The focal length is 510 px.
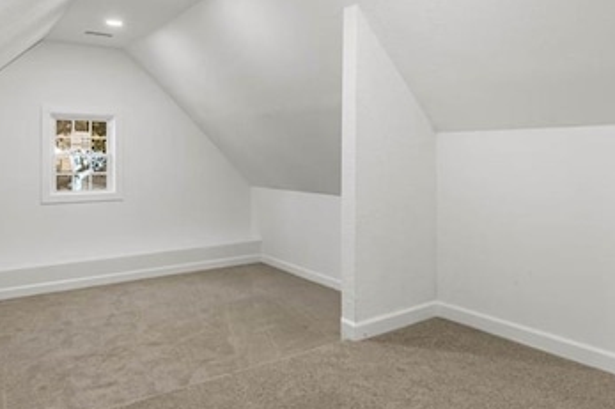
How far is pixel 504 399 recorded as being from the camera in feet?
8.00

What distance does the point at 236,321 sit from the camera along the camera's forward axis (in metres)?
4.25

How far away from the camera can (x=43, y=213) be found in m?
5.28

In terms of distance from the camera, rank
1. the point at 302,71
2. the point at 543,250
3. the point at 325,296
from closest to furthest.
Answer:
the point at 543,250, the point at 302,71, the point at 325,296

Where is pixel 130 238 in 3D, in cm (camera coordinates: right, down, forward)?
(-195, 34, 575)

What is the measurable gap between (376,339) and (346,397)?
0.75 m

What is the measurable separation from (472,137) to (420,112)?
0.37m

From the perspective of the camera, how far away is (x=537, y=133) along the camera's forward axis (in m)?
2.92

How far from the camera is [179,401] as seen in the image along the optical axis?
2444 millimetres

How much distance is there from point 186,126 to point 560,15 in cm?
461

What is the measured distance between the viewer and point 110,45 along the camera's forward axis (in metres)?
5.36

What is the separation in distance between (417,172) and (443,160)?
0.23m

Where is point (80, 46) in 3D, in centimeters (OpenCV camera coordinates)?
(-242, -170, 532)

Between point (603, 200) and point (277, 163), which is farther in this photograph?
point (277, 163)

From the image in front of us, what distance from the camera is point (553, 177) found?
2867 mm

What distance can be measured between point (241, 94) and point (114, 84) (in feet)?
5.67

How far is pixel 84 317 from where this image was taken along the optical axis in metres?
4.39

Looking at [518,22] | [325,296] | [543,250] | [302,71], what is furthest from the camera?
[325,296]

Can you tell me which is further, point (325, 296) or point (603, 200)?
point (325, 296)

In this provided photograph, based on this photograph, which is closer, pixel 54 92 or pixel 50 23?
pixel 50 23

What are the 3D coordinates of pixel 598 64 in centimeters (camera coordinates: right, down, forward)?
(139, -67, 234)

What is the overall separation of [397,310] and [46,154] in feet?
13.0

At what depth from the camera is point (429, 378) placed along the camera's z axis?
2.65 metres
